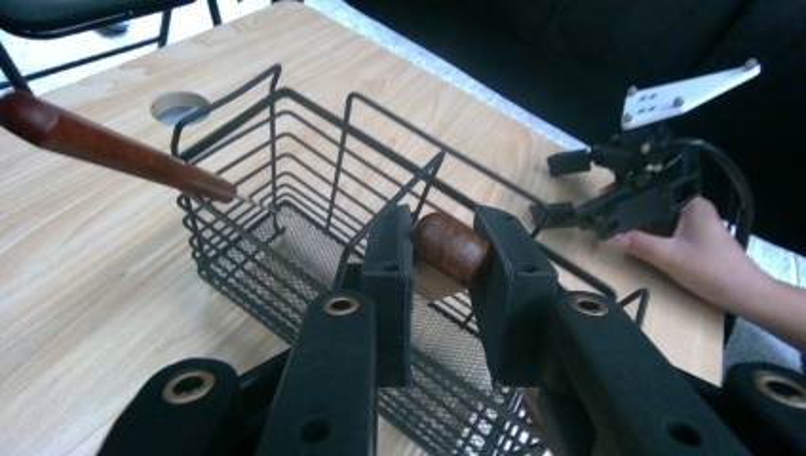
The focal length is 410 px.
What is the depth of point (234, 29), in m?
0.469
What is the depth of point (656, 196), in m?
0.321
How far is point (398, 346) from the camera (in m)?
0.081
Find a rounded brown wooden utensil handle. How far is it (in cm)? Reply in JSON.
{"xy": [449, 246], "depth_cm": 9.3}
